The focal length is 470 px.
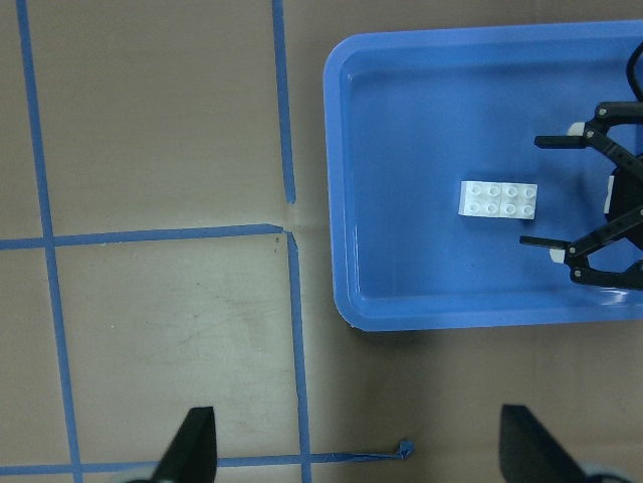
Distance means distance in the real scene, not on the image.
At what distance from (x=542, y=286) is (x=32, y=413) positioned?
533 millimetres

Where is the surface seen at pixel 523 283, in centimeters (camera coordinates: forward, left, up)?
(45.7, -19.6, -3.9)

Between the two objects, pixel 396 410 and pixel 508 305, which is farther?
pixel 396 410

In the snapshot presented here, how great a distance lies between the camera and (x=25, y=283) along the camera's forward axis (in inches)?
18.33

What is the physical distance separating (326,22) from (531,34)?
7.15 inches

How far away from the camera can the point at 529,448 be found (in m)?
0.123

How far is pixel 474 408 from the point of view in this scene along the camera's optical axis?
0.473 metres

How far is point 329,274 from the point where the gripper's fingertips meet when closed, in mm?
301

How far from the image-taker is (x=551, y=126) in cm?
44.1

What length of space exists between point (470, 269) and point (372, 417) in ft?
0.590

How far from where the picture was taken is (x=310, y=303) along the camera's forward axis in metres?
0.464

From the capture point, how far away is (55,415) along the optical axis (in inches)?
18.92

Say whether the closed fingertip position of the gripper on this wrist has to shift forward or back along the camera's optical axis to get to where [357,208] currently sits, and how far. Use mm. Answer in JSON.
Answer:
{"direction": "forward", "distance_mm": 291}

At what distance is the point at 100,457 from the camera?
0.485 m

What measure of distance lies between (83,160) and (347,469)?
407 mm

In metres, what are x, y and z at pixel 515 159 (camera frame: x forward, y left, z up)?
(0.445, -0.183, 0.080)

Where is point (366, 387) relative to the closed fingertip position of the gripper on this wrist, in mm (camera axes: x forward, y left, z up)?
(312, -30, -89)

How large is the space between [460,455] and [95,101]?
0.505 meters

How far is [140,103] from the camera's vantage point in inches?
17.49

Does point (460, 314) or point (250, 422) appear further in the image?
point (250, 422)

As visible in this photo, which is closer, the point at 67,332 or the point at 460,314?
the point at 460,314

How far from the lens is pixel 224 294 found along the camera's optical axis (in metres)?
0.464

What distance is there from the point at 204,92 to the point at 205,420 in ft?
1.224

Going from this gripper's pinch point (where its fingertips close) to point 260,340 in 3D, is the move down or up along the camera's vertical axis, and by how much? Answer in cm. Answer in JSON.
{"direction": "down", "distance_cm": 4.0}

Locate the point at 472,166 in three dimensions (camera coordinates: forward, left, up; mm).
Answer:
(446, -142, 74)
